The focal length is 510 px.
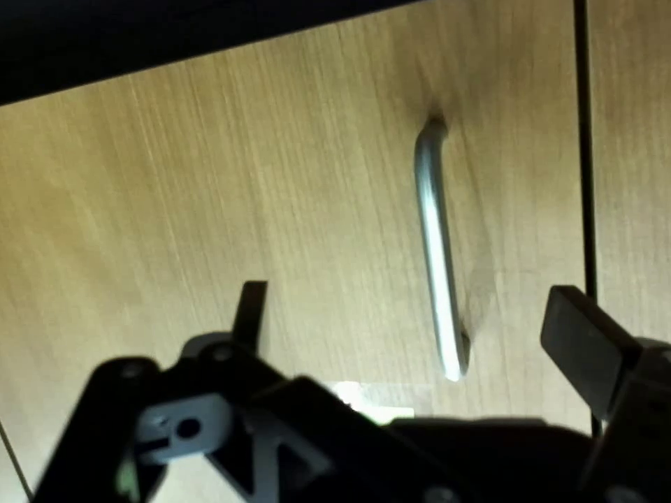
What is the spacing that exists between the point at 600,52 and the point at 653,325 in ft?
0.357

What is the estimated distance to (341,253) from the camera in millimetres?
240

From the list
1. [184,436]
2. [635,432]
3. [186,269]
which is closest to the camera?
[635,432]

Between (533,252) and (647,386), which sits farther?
(533,252)

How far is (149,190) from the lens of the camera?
26.1 centimetres

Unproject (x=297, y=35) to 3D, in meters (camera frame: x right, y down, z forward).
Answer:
(-0.016, -0.091, 0.217)

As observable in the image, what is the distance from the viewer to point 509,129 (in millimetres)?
204

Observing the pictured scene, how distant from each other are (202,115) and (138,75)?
3.8cm

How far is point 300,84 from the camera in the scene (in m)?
0.223

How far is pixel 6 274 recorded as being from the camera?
311mm

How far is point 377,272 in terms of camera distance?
23.8 centimetres

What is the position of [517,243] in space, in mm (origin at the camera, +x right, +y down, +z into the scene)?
(75, -3, 216)

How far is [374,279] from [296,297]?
0.138 ft

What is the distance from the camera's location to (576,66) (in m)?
0.192

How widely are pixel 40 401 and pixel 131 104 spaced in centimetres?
22.3

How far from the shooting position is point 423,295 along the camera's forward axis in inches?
9.24

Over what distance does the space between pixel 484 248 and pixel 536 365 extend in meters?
0.059

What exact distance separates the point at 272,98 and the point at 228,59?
0.088 feet

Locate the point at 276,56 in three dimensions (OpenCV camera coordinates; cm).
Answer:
(-2.6, -8.5, 22.2)

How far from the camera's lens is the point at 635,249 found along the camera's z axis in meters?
0.205

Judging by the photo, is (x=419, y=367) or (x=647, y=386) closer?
(x=647, y=386)

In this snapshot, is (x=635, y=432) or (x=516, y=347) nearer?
(x=635, y=432)

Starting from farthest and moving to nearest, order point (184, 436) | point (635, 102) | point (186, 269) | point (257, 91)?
point (186, 269), point (257, 91), point (635, 102), point (184, 436)
